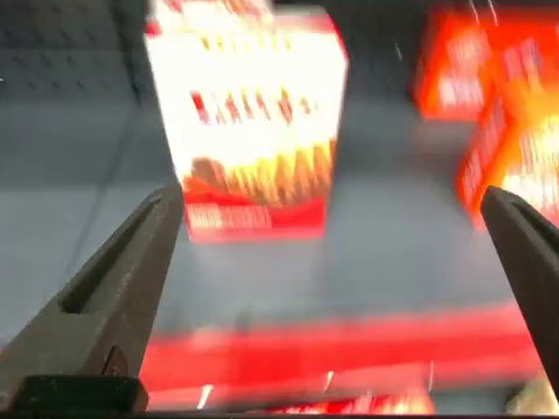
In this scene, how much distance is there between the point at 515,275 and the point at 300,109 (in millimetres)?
172

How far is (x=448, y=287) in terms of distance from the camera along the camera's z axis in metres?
0.260

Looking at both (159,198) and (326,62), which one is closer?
(159,198)

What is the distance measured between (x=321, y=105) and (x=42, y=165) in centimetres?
27.3

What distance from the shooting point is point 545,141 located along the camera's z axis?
266 millimetres

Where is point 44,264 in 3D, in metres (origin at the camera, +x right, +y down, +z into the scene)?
(-0.161, 0.038, 0.277)

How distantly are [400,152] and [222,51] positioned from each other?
0.774 ft

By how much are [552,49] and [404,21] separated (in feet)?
0.588

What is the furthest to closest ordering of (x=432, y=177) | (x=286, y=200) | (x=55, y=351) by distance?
(x=432, y=177) > (x=286, y=200) > (x=55, y=351)

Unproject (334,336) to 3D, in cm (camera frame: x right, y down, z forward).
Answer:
(3.5, 8.0, 24.2)

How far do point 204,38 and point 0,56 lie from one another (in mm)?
334

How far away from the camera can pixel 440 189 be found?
0.345 m

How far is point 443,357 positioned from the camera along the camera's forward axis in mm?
257

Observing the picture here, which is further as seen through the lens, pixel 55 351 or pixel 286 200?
pixel 286 200

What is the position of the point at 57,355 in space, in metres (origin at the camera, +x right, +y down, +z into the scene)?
(-0.037, 0.025, 0.068)

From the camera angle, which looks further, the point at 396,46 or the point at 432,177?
the point at 396,46

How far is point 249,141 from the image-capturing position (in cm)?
25.6

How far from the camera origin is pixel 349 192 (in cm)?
34.0

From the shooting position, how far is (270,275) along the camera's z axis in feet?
0.886

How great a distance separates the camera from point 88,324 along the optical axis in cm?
7.4

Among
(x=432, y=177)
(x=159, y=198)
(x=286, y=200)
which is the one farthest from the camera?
(x=432, y=177)

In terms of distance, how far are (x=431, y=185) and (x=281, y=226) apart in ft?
0.503

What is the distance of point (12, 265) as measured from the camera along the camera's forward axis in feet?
0.907
